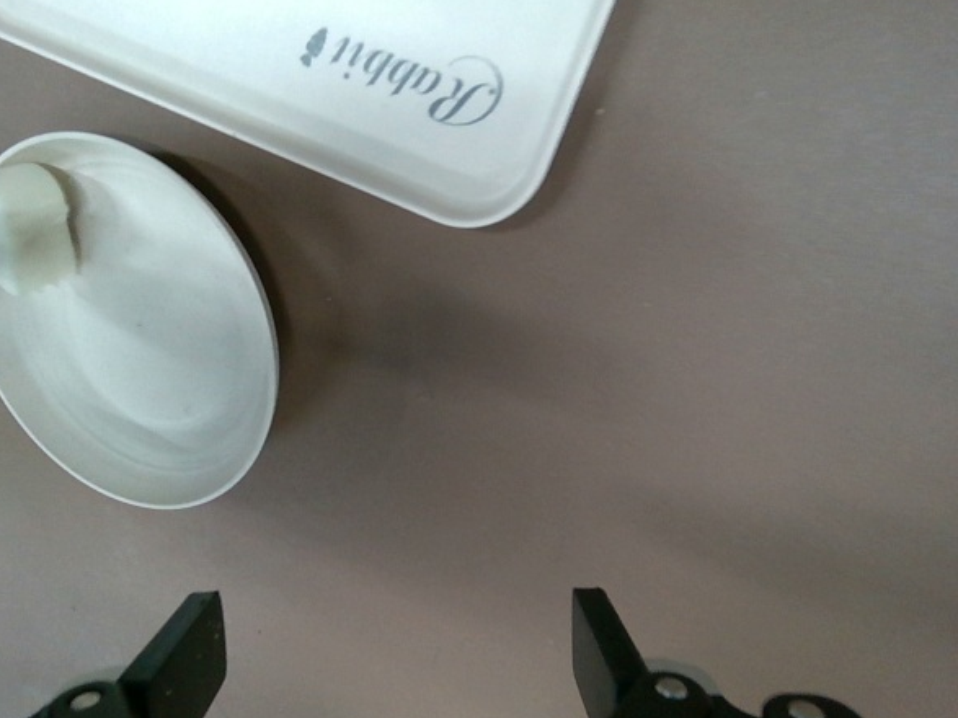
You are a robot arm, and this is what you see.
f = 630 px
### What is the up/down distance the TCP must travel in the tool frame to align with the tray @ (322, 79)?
Around 17 cm up, I think.

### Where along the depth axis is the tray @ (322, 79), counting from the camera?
26 cm.

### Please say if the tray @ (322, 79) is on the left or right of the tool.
The tray @ (322, 79)? left.

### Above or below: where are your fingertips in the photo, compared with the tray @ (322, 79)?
The fingertips appear below the tray @ (322, 79) in the photo.

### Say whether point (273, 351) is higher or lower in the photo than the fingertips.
In the photo, point (273, 351) appears higher than the fingertips.

